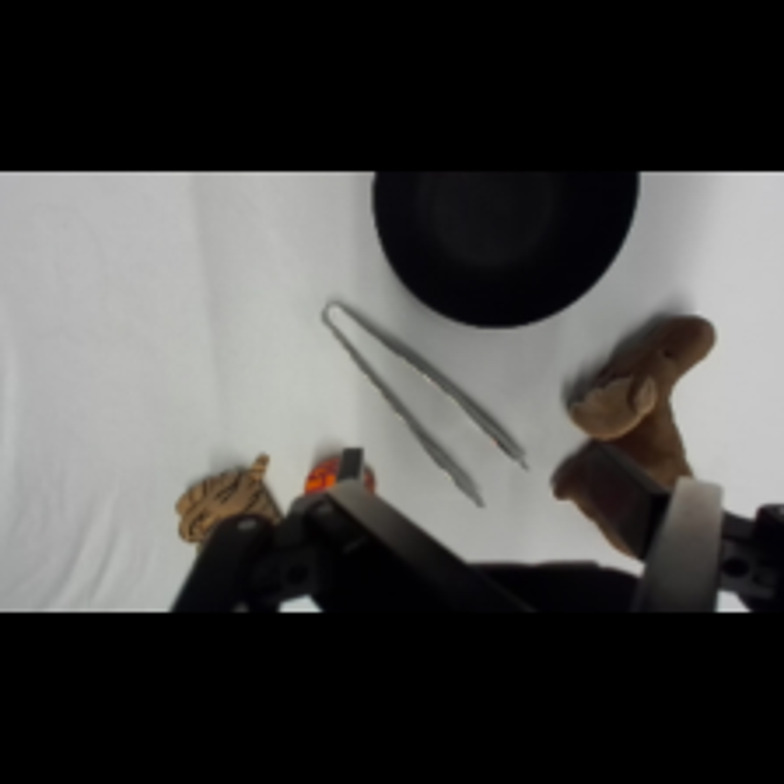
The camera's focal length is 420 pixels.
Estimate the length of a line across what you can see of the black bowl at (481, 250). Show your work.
Physical size ~ 16.2 cm
Opposite edges: (386, 250), (617, 250)
Size in pixels = 617 - 386 = 231 px
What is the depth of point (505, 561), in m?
0.45
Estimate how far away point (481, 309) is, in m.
0.32
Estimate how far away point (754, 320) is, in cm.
35.6
